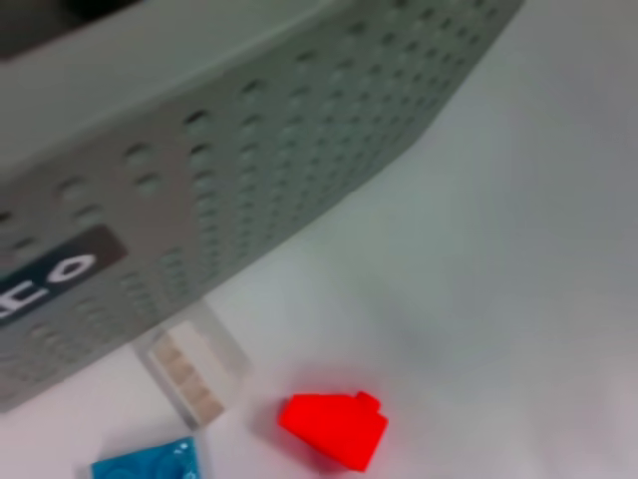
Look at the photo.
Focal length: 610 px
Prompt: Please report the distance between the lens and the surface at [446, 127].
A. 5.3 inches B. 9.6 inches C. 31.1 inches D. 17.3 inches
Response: B

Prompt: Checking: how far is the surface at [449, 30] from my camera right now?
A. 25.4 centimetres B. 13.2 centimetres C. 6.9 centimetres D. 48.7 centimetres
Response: B

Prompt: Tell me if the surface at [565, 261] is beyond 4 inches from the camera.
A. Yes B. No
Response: A

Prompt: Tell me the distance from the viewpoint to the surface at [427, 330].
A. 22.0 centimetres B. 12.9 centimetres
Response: A

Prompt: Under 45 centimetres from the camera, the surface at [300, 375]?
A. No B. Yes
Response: B

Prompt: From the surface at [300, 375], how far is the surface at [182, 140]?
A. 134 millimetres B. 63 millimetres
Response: A

